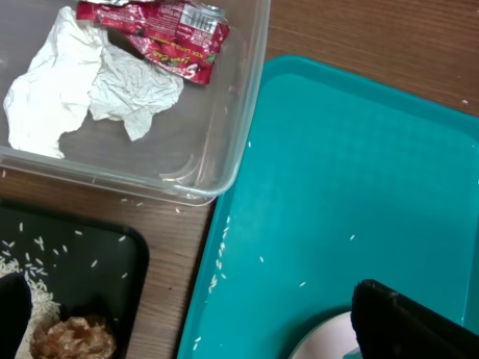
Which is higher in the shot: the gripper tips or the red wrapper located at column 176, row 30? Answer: the red wrapper located at column 176, row 30
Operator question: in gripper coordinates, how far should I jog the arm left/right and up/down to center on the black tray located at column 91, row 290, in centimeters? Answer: 9.0 centimeters left / 15.6 centimeters down
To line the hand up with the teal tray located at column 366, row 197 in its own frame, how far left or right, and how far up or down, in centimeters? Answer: 18.2 centimeters right / 10.6 centimeters down
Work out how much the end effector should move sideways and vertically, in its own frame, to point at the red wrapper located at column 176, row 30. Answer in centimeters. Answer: 1.5 centimeters left / 5.3 centimeters up
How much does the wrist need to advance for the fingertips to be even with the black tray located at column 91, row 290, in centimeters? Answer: 15.4 centimeters
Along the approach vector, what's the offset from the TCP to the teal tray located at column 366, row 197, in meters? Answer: 0.235 meters
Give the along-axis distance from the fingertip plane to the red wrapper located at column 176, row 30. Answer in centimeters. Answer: 27.1 centimeters
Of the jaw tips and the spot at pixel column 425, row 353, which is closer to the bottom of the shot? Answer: the spot at pixel column 425, row 353
